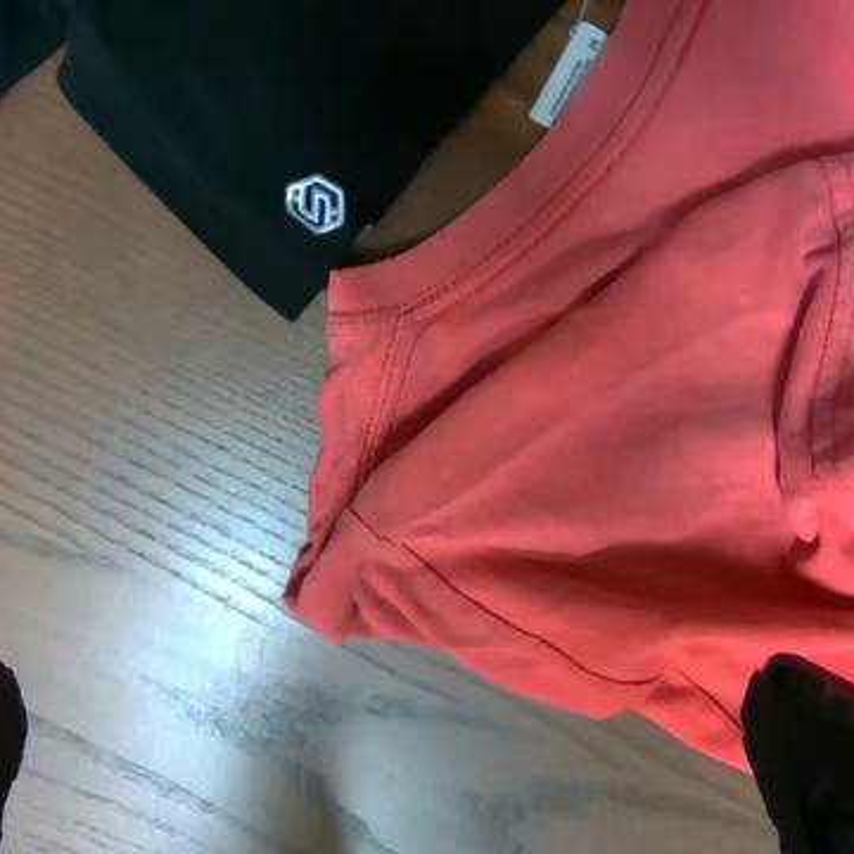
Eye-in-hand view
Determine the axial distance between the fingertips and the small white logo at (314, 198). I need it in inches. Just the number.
6.7
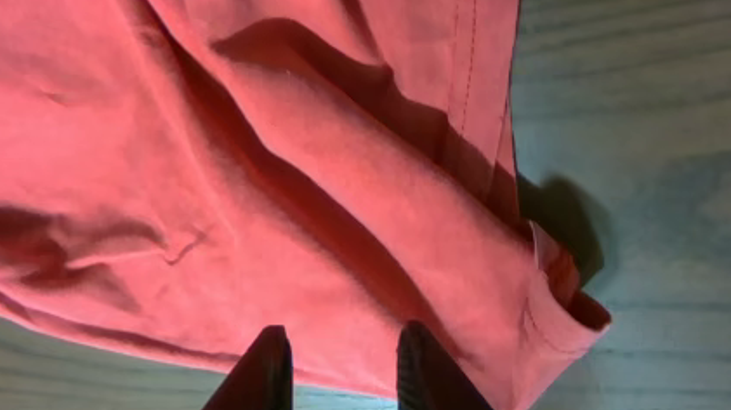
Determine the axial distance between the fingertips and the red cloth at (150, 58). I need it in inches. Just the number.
4.8
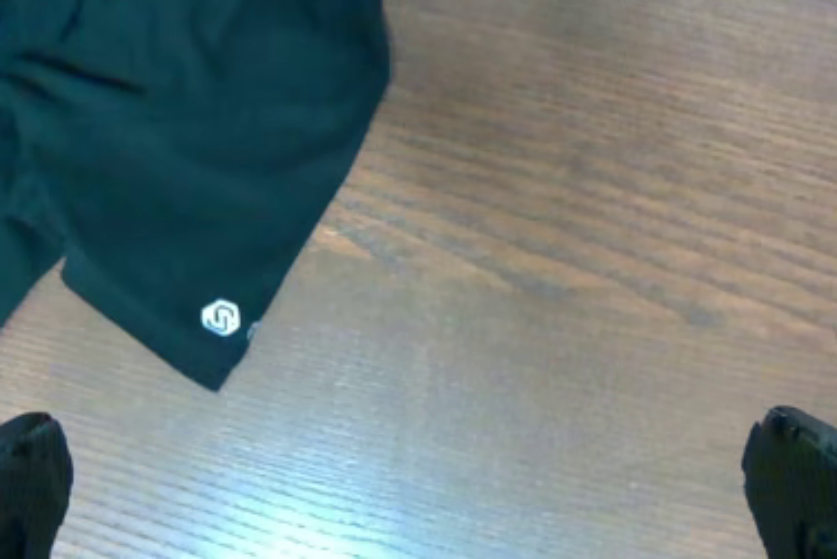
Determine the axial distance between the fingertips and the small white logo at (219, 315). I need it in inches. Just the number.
8.9
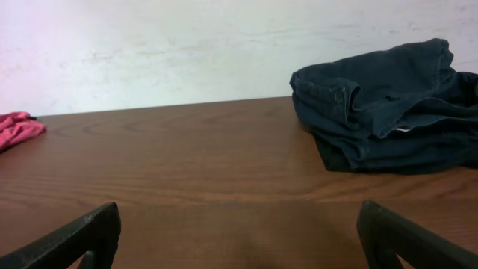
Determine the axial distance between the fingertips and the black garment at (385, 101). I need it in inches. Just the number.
8.7
